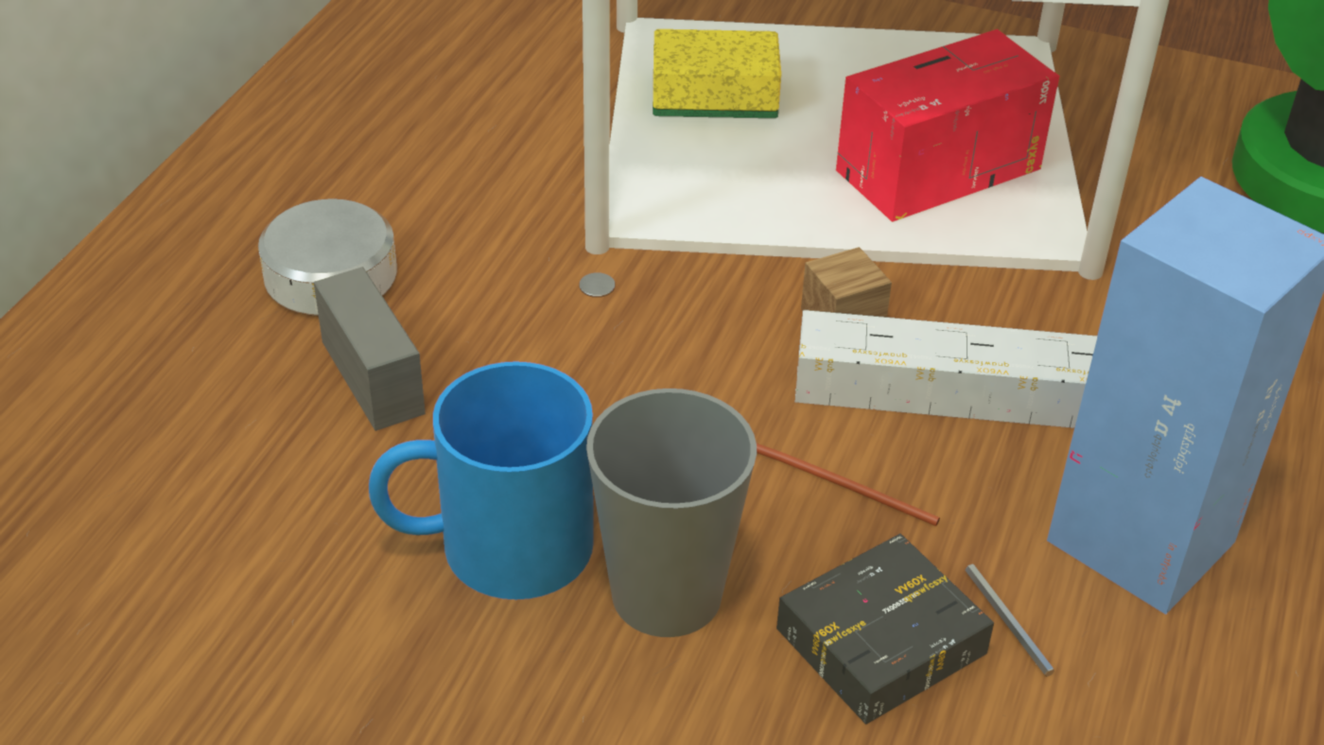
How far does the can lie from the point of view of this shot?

1108 millimetres.

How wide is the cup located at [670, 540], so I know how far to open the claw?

74 millimetres.

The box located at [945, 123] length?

154 millimetres.

